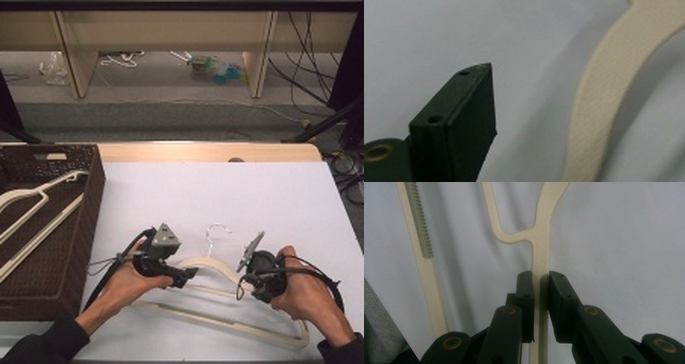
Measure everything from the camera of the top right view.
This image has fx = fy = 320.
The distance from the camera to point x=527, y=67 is 14.8 cm.
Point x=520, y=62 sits 14.9 cm from the camera.
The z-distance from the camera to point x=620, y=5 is 16.0 cm.
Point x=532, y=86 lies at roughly 14.4 cm from the camera.
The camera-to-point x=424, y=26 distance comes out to 16.0 cm.
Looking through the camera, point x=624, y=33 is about 12.1 cm away.
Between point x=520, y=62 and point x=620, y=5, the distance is 6.2 cm.
